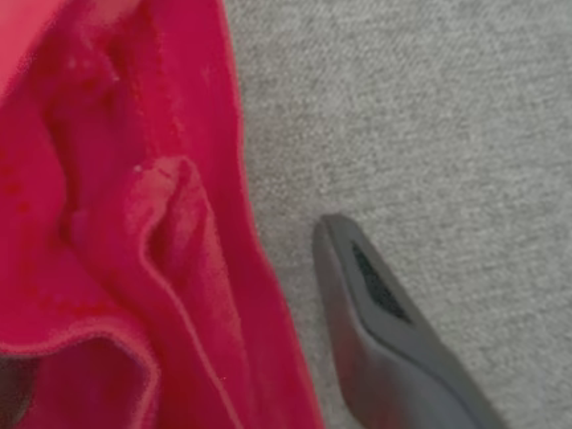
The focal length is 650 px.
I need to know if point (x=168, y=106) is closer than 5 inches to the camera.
Yes
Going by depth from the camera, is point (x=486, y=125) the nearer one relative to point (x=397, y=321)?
No
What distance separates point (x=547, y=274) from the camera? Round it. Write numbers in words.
Four inches
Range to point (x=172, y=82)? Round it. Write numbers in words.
Four inches
